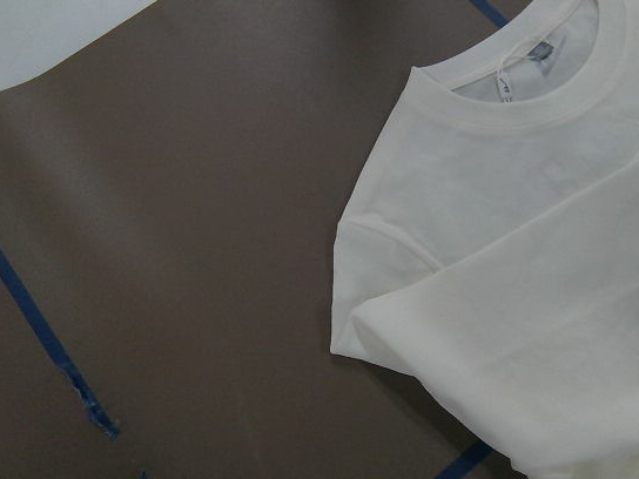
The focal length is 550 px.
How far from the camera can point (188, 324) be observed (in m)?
0.35

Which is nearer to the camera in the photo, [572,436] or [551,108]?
[572,436]

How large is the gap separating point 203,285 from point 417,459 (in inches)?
6.83

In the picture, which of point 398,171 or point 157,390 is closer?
point 157,390

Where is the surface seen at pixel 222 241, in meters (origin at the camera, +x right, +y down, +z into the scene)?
(-0.066, 0.001, 0.372)

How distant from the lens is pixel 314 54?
16.38 inches

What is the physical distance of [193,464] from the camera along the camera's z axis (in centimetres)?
32.9

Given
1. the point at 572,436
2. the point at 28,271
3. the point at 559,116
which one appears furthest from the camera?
the point at 559,116

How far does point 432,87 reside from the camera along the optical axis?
0.40 m

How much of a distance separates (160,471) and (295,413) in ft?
0.29

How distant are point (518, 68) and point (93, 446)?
0.39m

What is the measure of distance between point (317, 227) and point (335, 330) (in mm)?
72

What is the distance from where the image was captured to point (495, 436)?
1.058 feet

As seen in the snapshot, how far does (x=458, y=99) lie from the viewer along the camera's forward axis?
0.40m

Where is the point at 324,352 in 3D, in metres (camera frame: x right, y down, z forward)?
(0.003, 0.072, 0.348)

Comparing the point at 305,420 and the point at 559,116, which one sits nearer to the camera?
the point at 305,420

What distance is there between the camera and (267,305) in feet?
1.18

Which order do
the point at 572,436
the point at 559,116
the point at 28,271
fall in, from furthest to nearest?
the point at 559,116
the point at 28,271
the point at 572,436

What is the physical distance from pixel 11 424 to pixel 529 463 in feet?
1.04

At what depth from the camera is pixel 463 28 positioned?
1.378 ft

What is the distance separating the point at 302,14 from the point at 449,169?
16.9 centimetres

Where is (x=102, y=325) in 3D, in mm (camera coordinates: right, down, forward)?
(-142, 57, 356)

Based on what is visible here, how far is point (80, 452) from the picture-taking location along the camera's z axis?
0.33 meters
